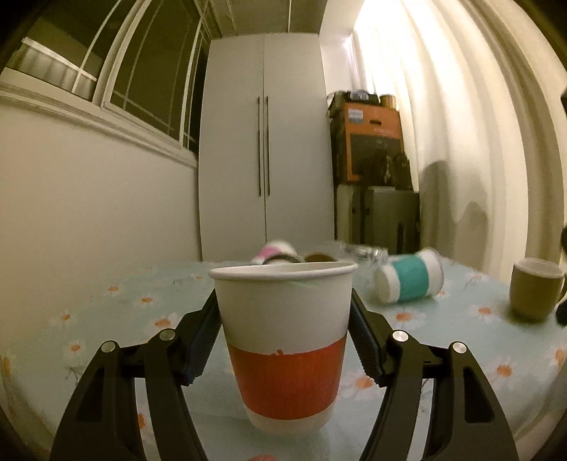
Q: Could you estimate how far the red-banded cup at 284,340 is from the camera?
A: About 7.5cm
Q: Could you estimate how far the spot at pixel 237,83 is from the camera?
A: About 142.8cm
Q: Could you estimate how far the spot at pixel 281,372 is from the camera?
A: About 7.7cm
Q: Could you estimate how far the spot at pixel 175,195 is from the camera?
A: About 124.0cm
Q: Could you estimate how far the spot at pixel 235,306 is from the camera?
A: About 8.0cm
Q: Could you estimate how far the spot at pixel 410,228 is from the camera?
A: About 107.1cm
